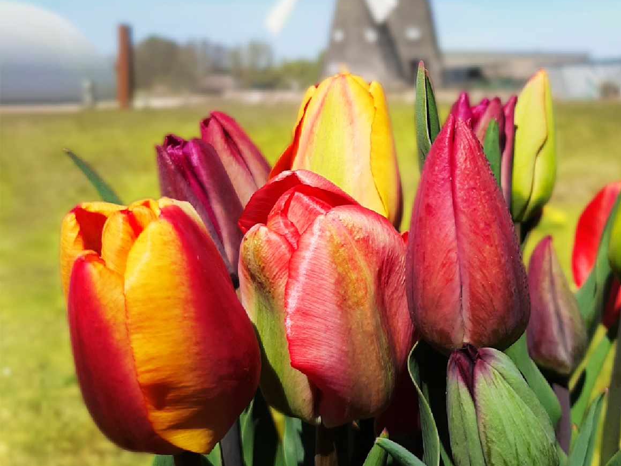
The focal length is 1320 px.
distance from camera to the red tulip at 324,300: 323 millimeters
more distant of the tulip stem at 620,376 / the red-edged yellow petal at 187,333: The tulip stem
object width the closed tulip bud at 155,328: 42 millimeters
width (the red-edged yellow petal at 187,333): 29 millimeters
